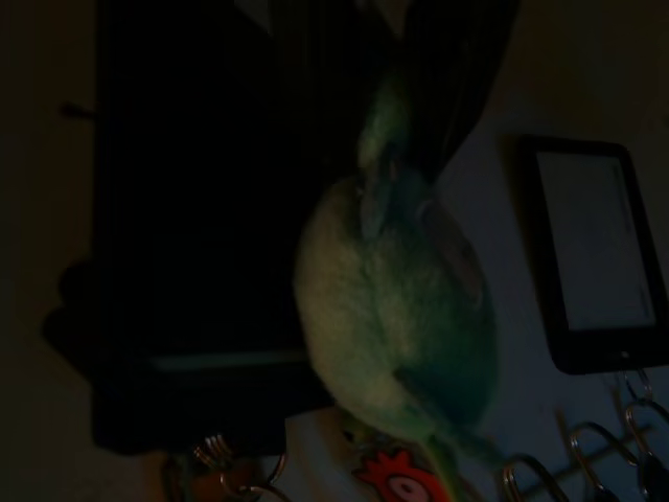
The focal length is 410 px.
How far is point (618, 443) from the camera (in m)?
0.162
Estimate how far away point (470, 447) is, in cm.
6.7
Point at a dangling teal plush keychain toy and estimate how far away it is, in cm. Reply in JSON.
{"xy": [395, 305], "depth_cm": 6.4}
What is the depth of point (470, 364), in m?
0.068
